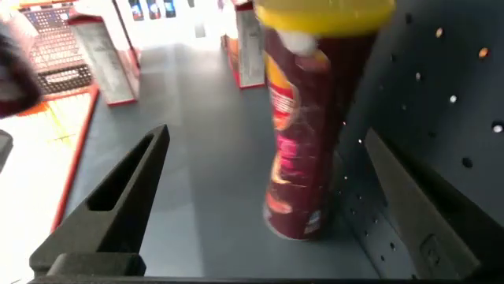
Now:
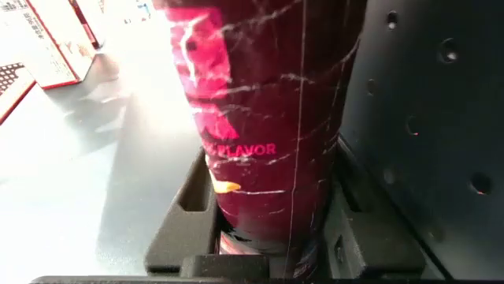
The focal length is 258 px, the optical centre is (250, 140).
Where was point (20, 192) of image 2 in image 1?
hidden
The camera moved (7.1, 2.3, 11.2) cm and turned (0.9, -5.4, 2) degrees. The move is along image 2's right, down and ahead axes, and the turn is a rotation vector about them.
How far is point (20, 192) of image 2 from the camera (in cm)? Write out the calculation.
Match in image 1: hidden, so can't triangulate
Depth by eye ≈ 20.5 cm
